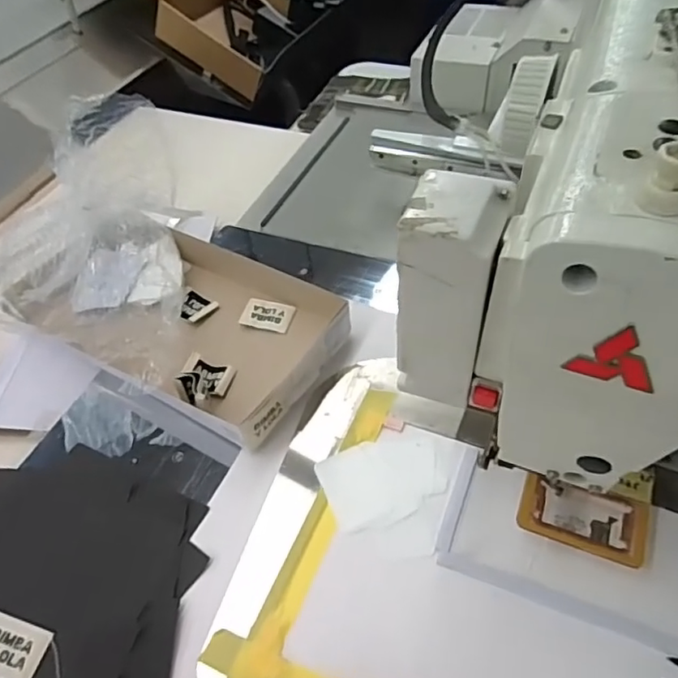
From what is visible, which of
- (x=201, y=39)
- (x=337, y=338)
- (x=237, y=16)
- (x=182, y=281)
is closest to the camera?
(x=337, y=338)

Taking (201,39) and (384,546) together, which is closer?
(384,546)

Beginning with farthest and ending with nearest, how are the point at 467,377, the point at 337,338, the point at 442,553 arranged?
1. the point at 337,338
2. the point at 442,553
3. the point at 467,377

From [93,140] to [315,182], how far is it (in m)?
0.269

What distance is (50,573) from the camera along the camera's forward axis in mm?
396

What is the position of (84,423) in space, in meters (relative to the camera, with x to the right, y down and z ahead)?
(-0.260, 0.087, 0.574)

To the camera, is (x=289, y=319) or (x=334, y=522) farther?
(x=289, y=319)

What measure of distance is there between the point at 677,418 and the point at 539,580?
17.8 cm

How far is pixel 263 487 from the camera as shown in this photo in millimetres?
448

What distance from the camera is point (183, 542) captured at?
416mm

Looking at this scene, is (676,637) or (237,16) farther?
(237,16)

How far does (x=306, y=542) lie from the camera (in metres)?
0.413

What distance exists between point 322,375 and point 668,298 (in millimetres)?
313

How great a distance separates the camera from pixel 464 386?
1.072 feet

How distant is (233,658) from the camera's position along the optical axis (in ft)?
1.198

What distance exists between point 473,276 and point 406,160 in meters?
0.428

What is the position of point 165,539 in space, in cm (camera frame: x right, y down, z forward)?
(-12.9, 14.9, 41.6)

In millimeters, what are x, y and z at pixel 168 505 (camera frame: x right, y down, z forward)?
(-133, 130, 438)

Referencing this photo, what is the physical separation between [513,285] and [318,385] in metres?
0.269

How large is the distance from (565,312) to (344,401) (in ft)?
0.874

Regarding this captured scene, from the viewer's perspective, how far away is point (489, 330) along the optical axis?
29.3cm

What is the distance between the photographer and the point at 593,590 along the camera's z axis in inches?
15.19

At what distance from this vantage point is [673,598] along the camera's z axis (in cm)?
38.1
